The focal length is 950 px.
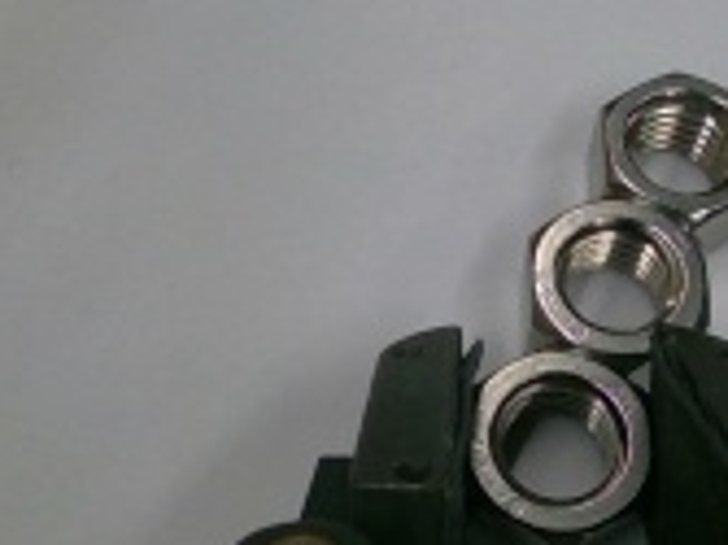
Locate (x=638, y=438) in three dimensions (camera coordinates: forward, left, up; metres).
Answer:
(0.086, -0.026, -0.016)

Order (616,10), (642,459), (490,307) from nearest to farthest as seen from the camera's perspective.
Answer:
(642,459) → (490,307) → (616,10)

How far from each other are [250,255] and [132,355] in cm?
1.9

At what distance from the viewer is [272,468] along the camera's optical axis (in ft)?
0.361

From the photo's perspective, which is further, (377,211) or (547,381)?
(377,211)

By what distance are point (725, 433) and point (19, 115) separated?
104mm

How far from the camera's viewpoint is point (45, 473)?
112 millimetres

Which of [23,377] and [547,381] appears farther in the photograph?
[23,377]

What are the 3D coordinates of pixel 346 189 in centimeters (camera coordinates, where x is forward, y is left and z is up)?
(12.6, 0.2, 1.1)

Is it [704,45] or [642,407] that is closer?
[642,407]

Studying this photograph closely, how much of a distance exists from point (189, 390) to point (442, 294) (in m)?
0.033

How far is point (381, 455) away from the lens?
0.247 feet

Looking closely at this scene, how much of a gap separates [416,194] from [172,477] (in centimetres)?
4.7

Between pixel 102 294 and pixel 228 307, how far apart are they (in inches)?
0.63

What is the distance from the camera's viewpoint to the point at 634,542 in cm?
9.3

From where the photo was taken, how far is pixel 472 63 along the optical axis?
0.441ft

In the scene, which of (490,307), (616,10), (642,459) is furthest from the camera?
(616,10)

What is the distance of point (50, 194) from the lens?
129 mm

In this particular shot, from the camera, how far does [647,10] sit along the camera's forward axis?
137mm

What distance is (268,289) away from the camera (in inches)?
4.75

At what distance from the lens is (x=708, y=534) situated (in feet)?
0.242

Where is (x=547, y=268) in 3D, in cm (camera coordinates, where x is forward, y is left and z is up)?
(9.5, -1.9, 0.0)
